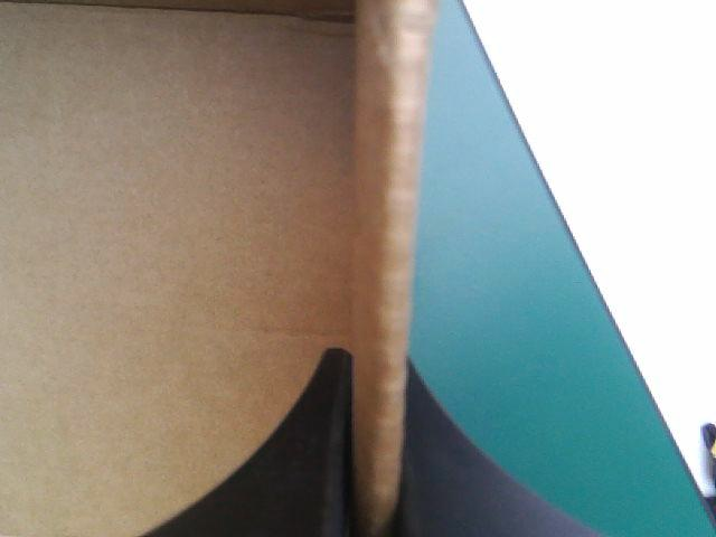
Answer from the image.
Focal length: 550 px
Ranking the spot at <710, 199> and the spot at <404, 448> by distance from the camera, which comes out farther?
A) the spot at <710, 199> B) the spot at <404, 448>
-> A
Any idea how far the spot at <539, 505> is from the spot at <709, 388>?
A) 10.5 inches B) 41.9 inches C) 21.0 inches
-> A
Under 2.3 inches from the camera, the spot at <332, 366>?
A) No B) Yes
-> A
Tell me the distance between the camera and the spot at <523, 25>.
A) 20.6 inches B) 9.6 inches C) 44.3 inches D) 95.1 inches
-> B
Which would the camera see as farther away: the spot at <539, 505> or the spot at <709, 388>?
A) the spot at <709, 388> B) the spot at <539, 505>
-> A
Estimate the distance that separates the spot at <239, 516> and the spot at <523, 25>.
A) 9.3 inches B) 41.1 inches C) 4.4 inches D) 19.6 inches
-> A
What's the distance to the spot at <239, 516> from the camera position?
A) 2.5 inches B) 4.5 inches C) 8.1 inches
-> A
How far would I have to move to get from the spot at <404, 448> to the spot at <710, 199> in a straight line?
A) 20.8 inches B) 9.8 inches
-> B
